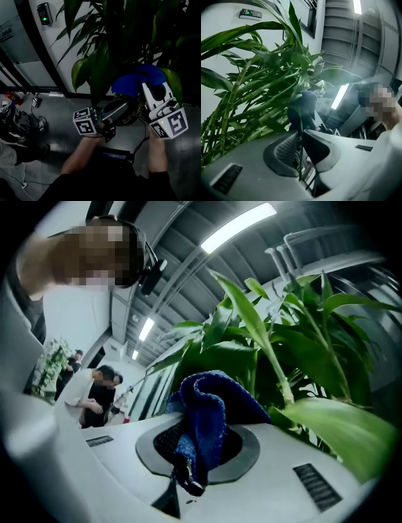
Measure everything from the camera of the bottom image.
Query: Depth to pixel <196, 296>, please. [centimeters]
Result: approximately 201.6 centimeters
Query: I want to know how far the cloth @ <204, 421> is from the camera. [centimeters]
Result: approximately 7.4 centimeters
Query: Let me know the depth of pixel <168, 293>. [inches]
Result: approximately 80.9 inches
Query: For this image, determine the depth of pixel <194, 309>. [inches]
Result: approximately 90.0 inches
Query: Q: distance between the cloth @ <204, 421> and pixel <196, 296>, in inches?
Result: approximately 98.2 inches
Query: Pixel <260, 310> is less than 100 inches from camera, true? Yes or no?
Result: yes
